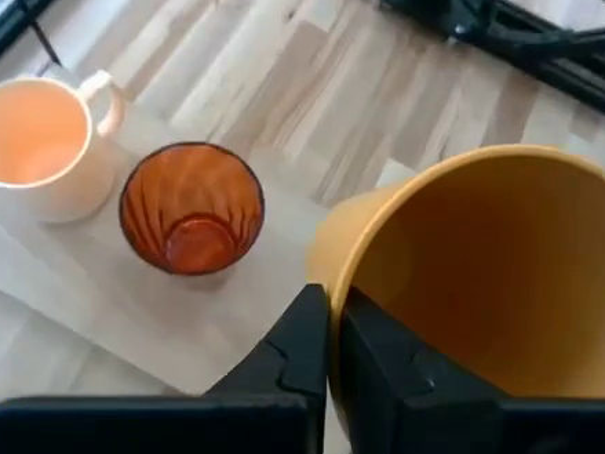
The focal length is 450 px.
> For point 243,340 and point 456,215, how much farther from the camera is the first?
22.4 centimetres
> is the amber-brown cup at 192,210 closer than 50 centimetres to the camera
yes
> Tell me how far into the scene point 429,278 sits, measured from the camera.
17.3 centimetres
